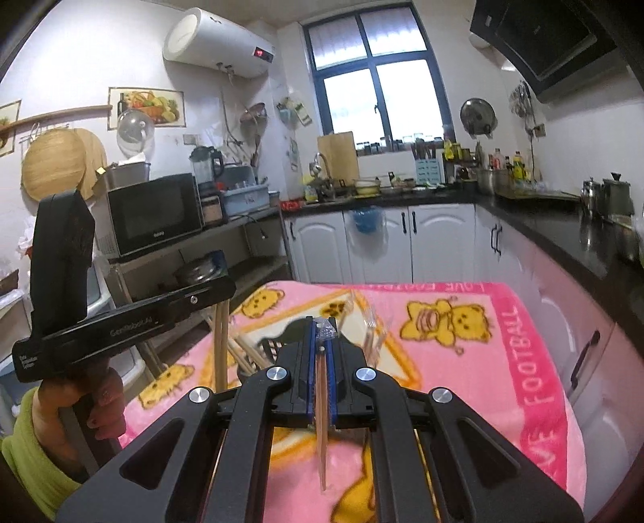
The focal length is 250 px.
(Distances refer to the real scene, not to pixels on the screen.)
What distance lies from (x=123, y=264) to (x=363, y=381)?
0.970 metres

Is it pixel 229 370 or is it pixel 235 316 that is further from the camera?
pixel 235 316

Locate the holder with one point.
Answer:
[273,345]

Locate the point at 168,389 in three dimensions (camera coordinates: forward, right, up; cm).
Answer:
(40.5, -32.5, -26.9)

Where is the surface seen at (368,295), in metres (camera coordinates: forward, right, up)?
(0.689, 0.137, -0.090)

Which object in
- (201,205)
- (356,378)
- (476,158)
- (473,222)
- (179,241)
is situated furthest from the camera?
(476,158)

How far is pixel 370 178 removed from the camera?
6.235 ft

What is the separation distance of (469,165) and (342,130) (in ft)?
3.700

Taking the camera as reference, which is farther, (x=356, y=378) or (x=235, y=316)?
(x=235, y=316)

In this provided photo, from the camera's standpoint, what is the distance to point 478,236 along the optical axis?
1.185m

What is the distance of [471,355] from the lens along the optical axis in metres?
0.376

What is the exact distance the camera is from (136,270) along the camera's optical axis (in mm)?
1049

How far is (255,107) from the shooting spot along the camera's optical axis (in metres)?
1.661

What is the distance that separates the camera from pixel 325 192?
1877mm

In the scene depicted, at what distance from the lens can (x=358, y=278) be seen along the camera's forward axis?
1.675 m

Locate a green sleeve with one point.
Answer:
(36, 434)

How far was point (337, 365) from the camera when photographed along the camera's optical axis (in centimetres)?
8.4

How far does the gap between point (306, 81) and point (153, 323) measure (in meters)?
2.412

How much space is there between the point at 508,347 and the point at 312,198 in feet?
6.224

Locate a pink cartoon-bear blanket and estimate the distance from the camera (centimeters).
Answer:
(483, 362), 34.9 centimeters

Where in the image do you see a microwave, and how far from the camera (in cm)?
(155,213), 81.2 cm
